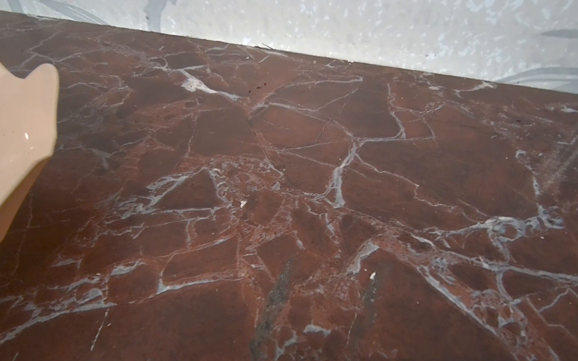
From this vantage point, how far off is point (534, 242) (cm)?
Roughly 21 centimeters.
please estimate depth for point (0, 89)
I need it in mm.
Roughly 226 millimeters.
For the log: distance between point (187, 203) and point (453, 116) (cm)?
I'd say 27 centimeters.
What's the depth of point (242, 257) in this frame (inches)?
About 8 inches.
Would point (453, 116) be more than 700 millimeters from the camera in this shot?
Nope
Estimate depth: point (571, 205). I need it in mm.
About 232 millimeters.
